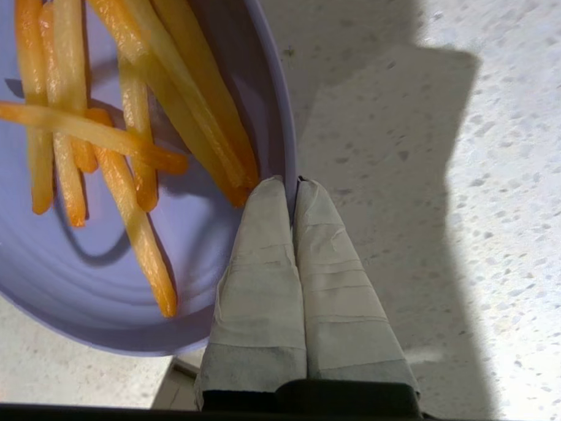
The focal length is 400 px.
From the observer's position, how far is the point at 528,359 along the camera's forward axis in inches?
7.76

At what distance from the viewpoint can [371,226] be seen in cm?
17.7

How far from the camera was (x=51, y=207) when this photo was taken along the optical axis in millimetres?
181

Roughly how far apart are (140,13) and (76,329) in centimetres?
14.0

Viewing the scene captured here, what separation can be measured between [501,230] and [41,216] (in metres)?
0.209

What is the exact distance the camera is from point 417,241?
17.7 centimetres

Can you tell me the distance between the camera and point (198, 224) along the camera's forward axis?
16.4 centimetres

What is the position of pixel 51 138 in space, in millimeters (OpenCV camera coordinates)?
(-98, -31, 161)

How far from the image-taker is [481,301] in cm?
18.6

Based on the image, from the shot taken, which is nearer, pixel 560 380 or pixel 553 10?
pixel 553 10

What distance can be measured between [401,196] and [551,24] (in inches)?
2.92

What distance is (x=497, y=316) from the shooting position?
188 mm

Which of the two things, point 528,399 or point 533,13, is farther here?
point 528,399

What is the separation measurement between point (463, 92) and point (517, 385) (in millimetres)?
151

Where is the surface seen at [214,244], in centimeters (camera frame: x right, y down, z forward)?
(-2.8, 1.4, 16.3)

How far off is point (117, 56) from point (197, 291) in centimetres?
9.9

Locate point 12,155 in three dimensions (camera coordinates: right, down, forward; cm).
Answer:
(-12.7, -2.6, 17.7)

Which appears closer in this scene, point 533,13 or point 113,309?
point 533,13

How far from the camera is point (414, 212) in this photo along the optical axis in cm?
17.1

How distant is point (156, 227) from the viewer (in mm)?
171

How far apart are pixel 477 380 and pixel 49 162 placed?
0.232m
